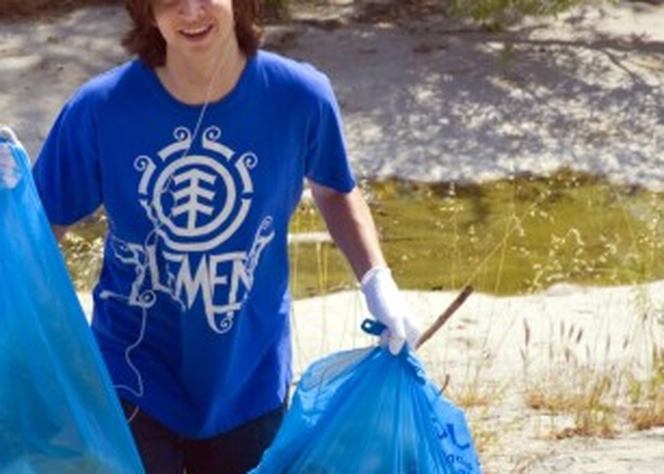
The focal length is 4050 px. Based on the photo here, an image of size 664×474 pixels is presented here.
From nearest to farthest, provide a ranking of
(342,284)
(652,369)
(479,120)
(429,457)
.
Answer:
(429,457), (652,369), (342,284), (479,120)

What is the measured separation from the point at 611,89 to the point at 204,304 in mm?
14389

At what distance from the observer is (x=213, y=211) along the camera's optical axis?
6.03 m

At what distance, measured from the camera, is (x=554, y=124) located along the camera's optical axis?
19.5m

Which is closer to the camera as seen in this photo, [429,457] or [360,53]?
[429,457]

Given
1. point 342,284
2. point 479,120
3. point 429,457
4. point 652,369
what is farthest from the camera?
point 479,120

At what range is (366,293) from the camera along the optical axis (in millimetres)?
6031

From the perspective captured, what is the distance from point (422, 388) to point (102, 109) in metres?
0.71

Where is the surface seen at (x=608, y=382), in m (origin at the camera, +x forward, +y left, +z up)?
(12.06, -0.82, -0.43)

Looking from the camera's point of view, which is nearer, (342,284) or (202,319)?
(202,319)

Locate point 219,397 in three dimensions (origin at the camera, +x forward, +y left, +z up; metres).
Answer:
(6.13, 0.17, -0.24)

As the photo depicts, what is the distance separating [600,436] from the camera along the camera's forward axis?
11.5m

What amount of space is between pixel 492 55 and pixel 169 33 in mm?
15085

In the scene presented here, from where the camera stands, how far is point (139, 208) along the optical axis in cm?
607

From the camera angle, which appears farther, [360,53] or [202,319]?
[360,53]

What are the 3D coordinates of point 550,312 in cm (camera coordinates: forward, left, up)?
(1426, -77, -27)

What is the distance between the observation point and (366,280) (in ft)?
20.1

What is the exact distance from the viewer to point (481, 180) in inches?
717

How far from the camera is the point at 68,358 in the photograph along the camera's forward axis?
5.66 meters

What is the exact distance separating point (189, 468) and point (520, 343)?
7.42 m

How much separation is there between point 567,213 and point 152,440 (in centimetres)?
1146

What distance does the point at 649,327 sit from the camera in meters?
13.5

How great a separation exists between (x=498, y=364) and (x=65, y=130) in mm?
6988
